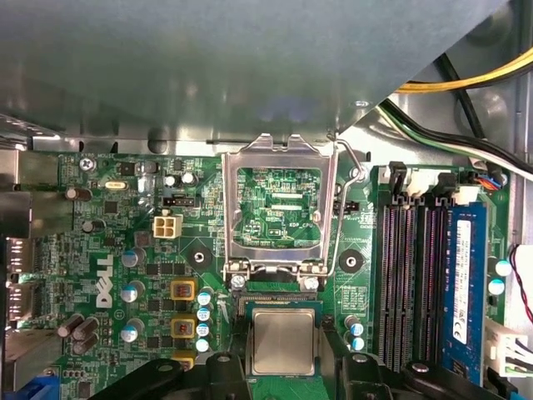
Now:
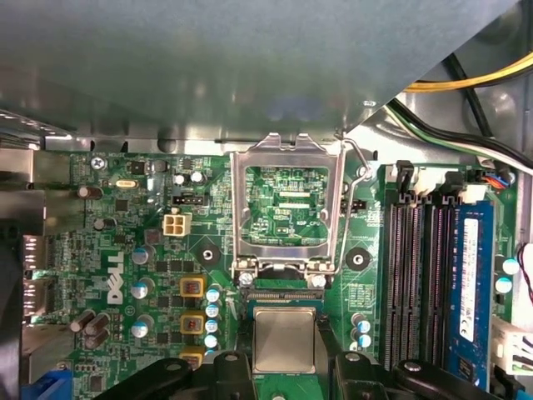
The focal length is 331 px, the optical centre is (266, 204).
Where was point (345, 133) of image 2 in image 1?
[337, 134]
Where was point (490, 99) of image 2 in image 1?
[483, 101]
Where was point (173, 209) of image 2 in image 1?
[164, 211]
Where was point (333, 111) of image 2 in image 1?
[325, 111]
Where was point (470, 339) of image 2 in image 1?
[464, 341]
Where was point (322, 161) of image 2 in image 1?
[315, 162]
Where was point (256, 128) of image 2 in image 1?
[247, 129]
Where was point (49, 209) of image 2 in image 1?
[35, 211]
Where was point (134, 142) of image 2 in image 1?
[124, 143]
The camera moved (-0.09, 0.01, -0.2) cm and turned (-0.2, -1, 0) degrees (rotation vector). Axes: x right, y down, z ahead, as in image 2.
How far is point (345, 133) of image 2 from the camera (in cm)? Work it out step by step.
Match in image 1: (337, 134)
Lens distortion: small
Without the rotation = (337, 134) rotated by (0.2, 1, 0) degrees = (343, 133)
Disparity in x = 343 - 345 = -2 px, too small to triangulate
Depth ≈ 14.2 cm
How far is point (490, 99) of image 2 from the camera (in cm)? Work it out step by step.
Match in image 1: (483, 101)
Lens distortion: small
Without the rotation = (483, 101) rotated by (0.2, 1, 0) degrees = (492, 99)
Disparity in x = 492 - 490 = 2 px, too small to triangulate
Depth ≈ 17.5 cm
